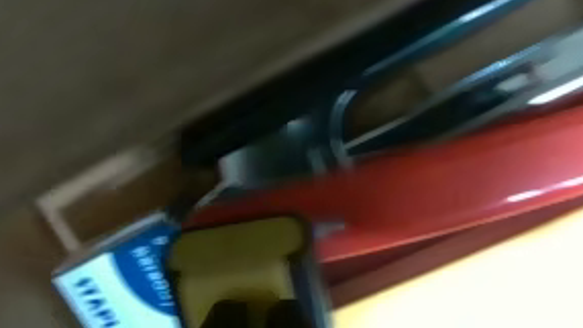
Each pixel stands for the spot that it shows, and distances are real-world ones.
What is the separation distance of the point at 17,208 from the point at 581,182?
125mm

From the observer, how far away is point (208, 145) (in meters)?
0.111

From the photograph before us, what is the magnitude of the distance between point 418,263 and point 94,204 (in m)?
0.068

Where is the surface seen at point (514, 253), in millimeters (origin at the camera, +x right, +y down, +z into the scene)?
(37, 15, 114)

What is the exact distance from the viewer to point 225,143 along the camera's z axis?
11.0cm

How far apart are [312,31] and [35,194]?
78 millimetres

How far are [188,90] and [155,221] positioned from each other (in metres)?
0.034

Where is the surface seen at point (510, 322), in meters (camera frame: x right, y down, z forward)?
(0.037, 0.027, 0.118)

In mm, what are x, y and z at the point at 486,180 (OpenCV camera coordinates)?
(29, 2, 102)

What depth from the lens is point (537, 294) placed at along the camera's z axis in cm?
11.5

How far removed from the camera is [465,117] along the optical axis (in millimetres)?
105

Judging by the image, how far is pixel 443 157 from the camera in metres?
0.102

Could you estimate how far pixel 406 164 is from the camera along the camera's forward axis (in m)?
0.104

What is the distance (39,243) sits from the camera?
147mm

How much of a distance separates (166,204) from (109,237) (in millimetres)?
13

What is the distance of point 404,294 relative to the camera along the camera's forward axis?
120 millimetres

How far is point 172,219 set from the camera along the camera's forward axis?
0.403 ft

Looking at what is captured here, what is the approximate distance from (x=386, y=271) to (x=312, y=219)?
23 mm
